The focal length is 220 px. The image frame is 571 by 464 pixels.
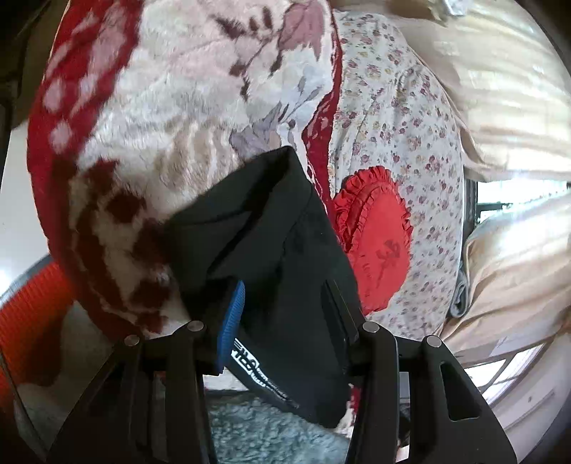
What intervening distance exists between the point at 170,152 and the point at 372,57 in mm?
673

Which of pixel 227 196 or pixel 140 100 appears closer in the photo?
pixel 140 100

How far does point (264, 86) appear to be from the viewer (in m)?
0.16

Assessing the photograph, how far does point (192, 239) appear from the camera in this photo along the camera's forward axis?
125mm

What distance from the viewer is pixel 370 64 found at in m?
0.47

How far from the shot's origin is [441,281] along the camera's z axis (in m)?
0.76

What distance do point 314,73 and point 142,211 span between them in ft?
0.81

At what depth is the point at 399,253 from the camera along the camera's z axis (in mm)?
573

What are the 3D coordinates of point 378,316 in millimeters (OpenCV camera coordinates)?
(385, 335, 781)

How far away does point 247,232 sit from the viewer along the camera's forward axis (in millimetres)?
141

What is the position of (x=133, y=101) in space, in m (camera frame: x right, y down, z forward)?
(-0.080, -0.071, 0.082)

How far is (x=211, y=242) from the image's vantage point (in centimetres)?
13.1

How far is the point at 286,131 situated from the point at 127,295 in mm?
268

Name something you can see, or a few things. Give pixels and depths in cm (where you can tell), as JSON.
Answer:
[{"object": "pants", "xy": [271, 228]}, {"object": "red-and-white blanket", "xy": [150, 118], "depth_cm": 9.7}]

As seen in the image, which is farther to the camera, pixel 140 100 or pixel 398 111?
pixel 398 111

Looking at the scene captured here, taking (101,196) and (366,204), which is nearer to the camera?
(101,196)

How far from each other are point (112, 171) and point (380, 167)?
2.085ft

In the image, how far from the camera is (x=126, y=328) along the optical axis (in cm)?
11.3
